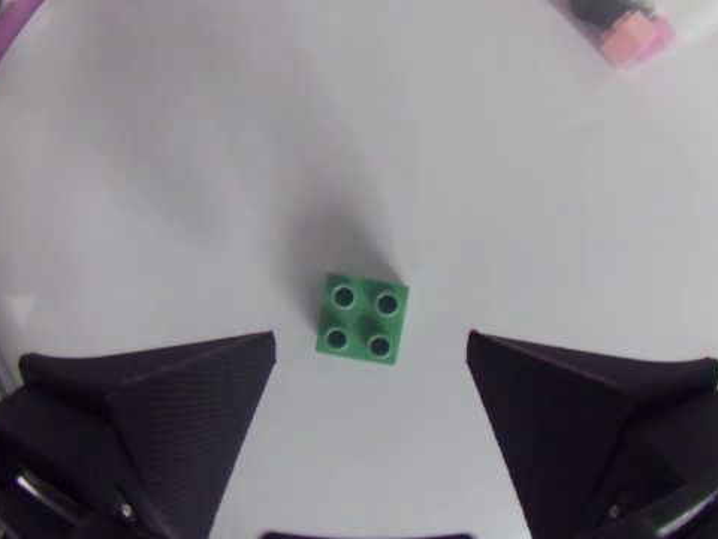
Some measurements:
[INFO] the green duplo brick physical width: 3 cm
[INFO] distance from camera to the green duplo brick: 12 cm
